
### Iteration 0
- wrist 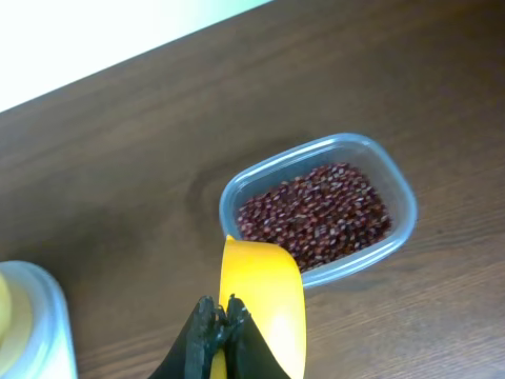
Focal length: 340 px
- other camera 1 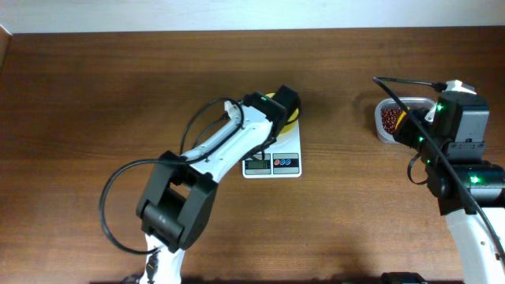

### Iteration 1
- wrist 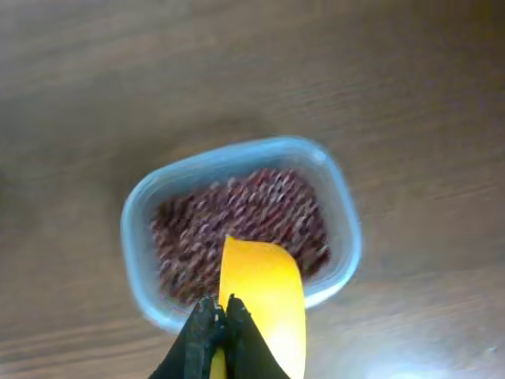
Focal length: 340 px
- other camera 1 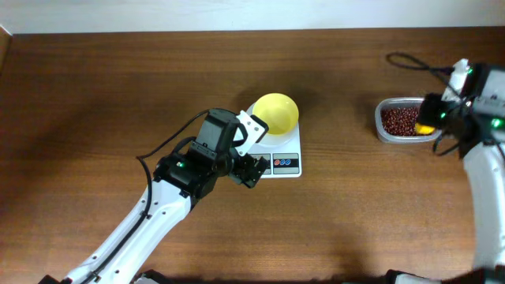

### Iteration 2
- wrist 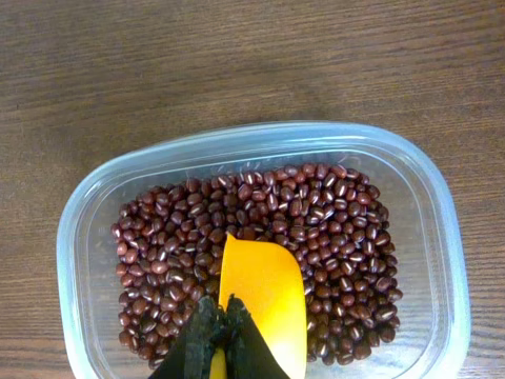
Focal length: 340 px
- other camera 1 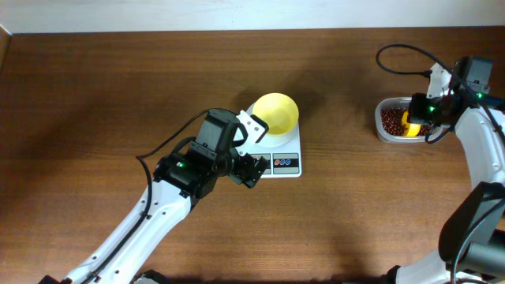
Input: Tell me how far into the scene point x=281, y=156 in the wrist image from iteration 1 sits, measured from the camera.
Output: Roughly 0.263 meters from the viewpoint.
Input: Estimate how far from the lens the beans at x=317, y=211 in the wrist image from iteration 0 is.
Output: Maybe 0.333 meters.
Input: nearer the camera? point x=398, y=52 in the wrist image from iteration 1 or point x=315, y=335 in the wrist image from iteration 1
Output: That would be point x=315, y=335 in the wrist image from iteration 1.
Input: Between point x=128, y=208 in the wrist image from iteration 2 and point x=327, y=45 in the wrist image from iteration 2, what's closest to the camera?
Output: Point x=128, y=208 in the wrist image from iteration 2 is closer to the camera.
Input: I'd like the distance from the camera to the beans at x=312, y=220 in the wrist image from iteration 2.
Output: Approximately 0.167 meters.
